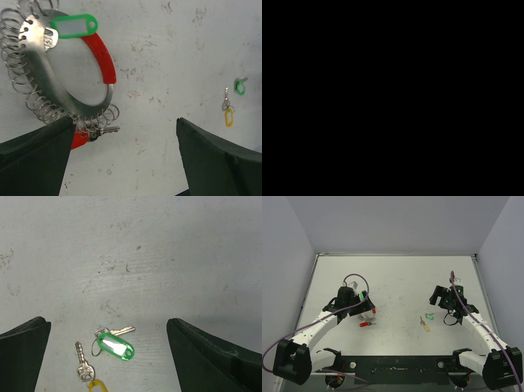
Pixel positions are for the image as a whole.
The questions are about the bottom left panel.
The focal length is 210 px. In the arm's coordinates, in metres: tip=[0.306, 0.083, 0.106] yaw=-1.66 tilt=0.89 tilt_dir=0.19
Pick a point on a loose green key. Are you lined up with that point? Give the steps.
Loose green key: at (115, 344)
Where the gripper would land if it went straight down: (135, 307)
Offset right in the picture ≈ -0.024 m
Offset up in the picture ≈ -0.048 m
Picture right, in the arm's axes = (cos(yaw), sin(yaw)) = (cos(-1.66), sin(-1.66)) = (-0.089, -0.996)
Picture up, in the arm's axes = (-sin(yaw), cos(yaw)) = (0.996, -0.089)
Move = offset right × picture right + offset up × picture up = -0.024 × (-0.089, -0.996) + (-0.048) × (0.996, -0.089) = (-0.046, 0.028) m
Target = tip + move = (0.306, 0.083) + (-0.046, 0.028) = (0.260, 0.111) m
Length of the move = √((-0.046)² + 0.028²) = 0.054 m
Lined up (within 0.02 m)? 0.054 ≥ 0.02, so no
